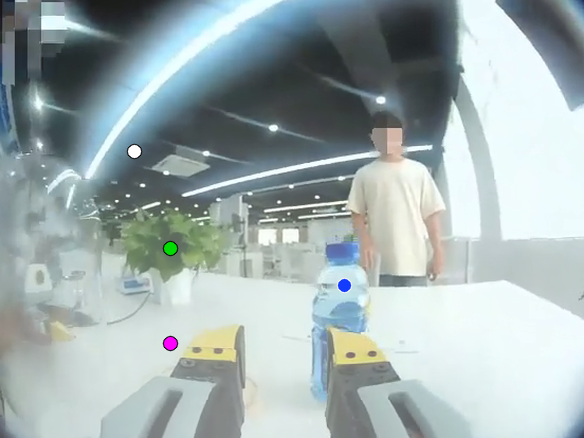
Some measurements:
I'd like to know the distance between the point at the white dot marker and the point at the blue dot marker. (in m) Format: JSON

{"estimate_m": 4.586}

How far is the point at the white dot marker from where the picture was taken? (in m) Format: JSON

{"estimate_m": 3.374}

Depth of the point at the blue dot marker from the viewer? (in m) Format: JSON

{"estimate_m": 0.230}

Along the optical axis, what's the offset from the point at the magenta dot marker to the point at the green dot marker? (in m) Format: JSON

{"estimate_m": 0.224}

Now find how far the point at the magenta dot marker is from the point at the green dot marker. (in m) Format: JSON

{"estimate_m": 0.302}

